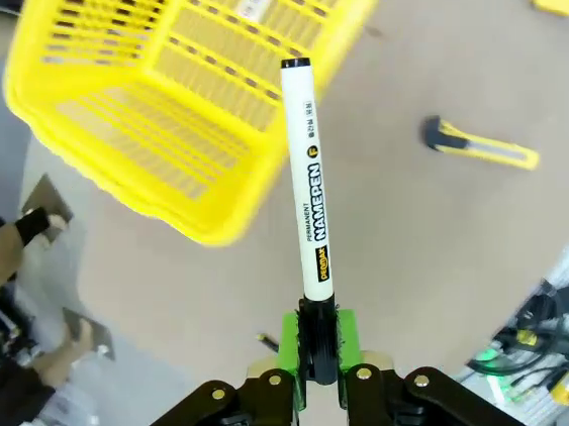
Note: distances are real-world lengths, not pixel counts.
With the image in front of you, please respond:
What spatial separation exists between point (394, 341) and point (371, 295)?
0.285ft

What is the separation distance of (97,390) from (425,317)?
2.521 meters

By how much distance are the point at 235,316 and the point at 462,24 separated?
0.485 meters

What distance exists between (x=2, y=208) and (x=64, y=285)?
2.138 feet

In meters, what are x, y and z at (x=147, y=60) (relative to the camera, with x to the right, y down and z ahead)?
(-0.169, -0.188, 0.401)

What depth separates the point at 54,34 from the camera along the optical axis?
0.872 feet

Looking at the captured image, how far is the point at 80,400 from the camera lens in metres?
2.244

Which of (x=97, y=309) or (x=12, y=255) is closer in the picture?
(x=97, y=309)

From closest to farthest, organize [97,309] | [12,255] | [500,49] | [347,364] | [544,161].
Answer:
[347,364] < [500,49] < [544,161] < [97,309] < [12,255]

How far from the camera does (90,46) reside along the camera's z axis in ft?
1.020

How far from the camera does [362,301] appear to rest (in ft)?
1.537

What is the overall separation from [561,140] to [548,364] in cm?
51.5

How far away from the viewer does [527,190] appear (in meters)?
0.374

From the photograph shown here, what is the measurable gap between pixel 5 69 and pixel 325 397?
2.159 m

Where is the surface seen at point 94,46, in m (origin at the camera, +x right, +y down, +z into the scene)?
(-0.196, -0.172, 0.315)

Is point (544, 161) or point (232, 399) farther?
point (544, 161)

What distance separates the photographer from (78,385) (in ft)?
7.134

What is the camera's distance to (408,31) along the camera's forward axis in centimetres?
34.7

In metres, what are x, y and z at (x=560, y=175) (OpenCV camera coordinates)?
(0.337, -0.049, 0.357)

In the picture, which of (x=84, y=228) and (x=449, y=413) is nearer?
(x=449, y=413)

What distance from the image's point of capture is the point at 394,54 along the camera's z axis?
359mm

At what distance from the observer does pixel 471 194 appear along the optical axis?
391 mm

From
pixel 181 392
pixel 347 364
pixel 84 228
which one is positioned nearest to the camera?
pixel 347 364
